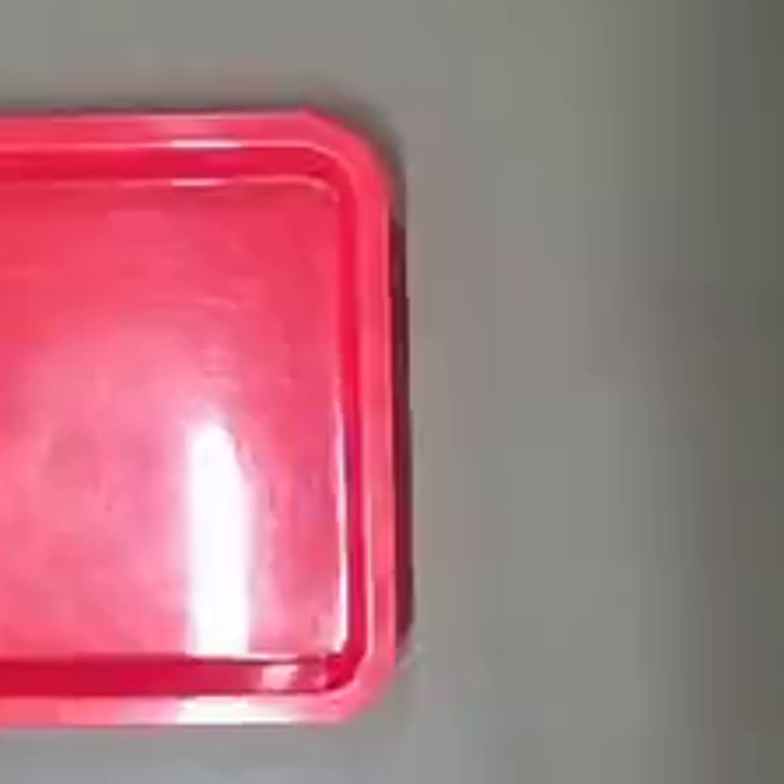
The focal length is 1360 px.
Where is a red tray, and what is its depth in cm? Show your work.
Pixel: (19, 425)
Edges: (1, 122), (13, 723)
Size in pixels = sqrt((13 - 1)**2 + (723 - 122)**2) = 601 px
Actual size ~ 26.3 cm
Distance from the camera = focal length * actual size / size in pixels = 1360 * 26.3 / 601 = 59.5 cm
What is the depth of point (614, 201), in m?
0.60
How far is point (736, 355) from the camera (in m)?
0.61
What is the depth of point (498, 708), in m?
0.64
